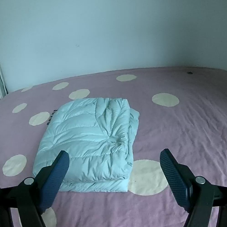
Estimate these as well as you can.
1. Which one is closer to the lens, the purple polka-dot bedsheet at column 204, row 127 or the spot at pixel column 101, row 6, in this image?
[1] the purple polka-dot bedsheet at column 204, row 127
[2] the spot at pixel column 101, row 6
1
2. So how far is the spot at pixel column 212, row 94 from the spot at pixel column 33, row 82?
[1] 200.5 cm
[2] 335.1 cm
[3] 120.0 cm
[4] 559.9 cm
3
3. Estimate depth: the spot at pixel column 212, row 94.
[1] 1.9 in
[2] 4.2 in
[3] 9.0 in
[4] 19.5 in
4
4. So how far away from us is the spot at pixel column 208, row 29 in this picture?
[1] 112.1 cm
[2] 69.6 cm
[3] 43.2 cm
2
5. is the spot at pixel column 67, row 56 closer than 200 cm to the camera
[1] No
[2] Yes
2
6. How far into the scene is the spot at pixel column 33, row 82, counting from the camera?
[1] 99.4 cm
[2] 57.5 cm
1
